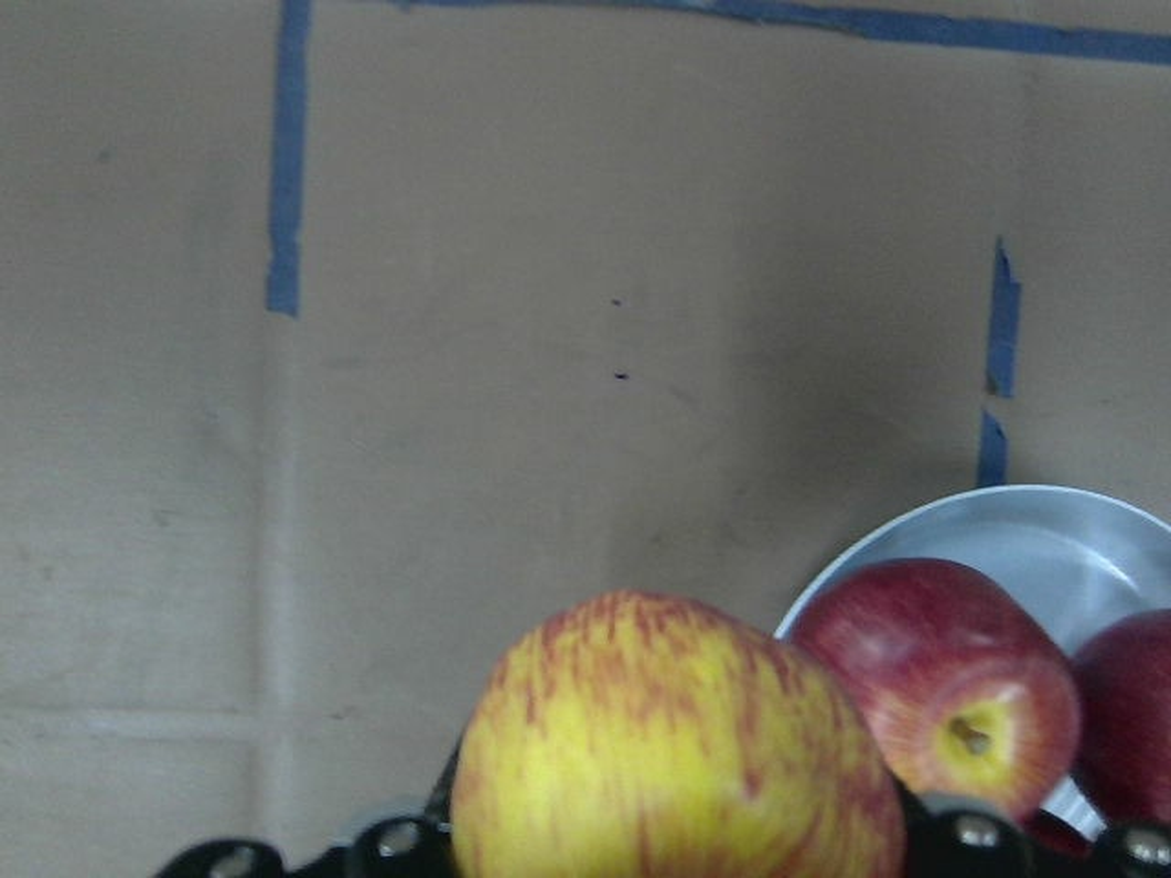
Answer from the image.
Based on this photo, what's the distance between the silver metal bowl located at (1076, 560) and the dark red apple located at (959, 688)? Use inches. 3.9 inches
